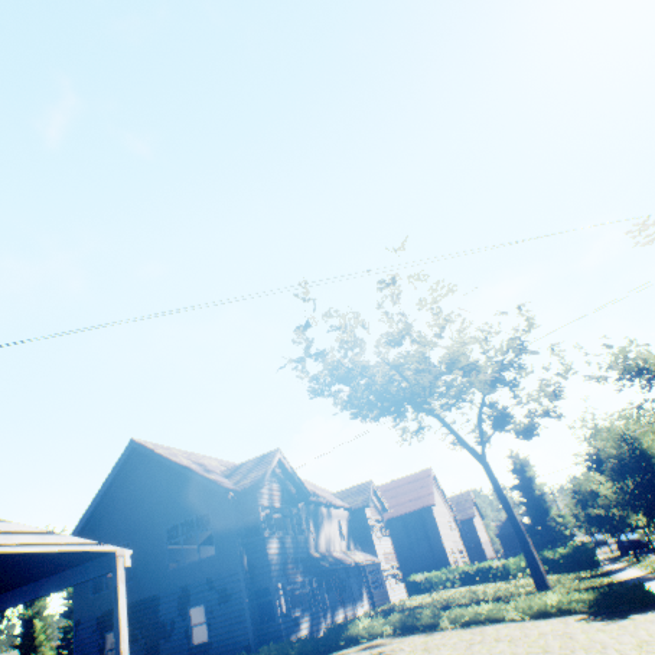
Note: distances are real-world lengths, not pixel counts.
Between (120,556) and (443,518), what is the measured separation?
141ft

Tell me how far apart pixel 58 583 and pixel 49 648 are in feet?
178

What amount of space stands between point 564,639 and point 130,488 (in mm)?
20572

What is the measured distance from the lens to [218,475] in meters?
23.1

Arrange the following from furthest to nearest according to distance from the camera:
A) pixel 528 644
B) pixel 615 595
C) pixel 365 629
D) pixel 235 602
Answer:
pixel 235 602, pixel 365 629, pixel 615 595, pixel 528 644

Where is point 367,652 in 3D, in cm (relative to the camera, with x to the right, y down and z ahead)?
(133, 1106, 1463)

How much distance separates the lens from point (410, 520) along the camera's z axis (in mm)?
43961

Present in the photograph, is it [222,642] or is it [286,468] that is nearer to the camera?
[222,642]

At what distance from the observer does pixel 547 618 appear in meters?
15.5

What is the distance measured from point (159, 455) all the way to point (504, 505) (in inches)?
774

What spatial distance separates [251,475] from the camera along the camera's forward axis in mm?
21972

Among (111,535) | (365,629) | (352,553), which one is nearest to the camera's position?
(365,629)

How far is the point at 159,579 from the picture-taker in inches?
818

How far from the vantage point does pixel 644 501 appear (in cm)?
1875

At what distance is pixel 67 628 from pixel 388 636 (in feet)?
183

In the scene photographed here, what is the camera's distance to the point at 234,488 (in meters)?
20.8

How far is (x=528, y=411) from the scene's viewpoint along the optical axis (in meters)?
29.9

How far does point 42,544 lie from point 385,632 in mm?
14325

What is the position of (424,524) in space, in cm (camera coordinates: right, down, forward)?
(941, 1939, 4328)

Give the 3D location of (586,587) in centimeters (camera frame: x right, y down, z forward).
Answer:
(1276, 1299, 2185)

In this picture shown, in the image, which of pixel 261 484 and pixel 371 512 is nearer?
pixel 261 484

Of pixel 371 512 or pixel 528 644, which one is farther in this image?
pixel 371 512

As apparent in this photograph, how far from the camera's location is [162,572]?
2087cm
